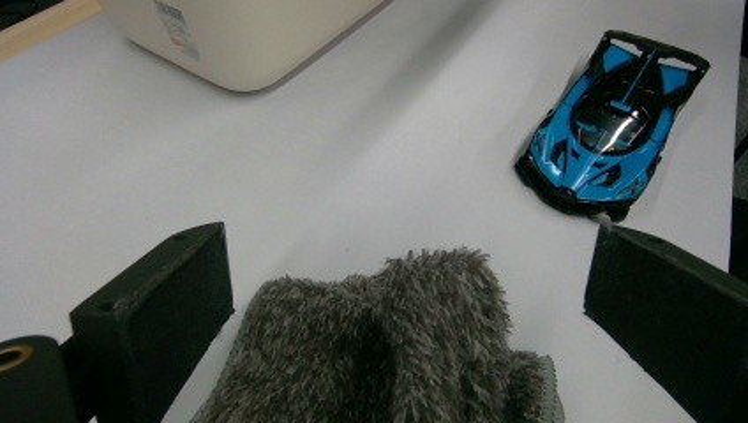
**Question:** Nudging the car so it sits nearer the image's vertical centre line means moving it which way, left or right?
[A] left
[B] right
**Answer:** A

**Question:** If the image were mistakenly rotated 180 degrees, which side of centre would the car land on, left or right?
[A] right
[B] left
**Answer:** B

